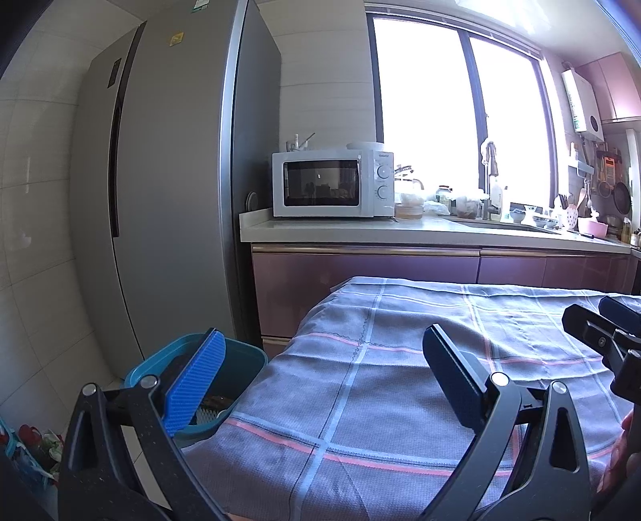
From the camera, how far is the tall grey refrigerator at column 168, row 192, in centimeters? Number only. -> 60.9
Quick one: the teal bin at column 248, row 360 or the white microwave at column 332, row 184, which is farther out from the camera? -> white microwave
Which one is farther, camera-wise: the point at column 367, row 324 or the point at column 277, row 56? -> point at column 277, row 56
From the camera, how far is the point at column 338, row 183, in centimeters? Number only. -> 84.9
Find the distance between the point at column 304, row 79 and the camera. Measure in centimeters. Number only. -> 106.3
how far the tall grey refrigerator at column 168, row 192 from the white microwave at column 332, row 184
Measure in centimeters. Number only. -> 55.4
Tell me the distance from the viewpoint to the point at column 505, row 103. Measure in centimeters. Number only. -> 106.3
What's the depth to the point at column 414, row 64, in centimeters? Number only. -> 107.8
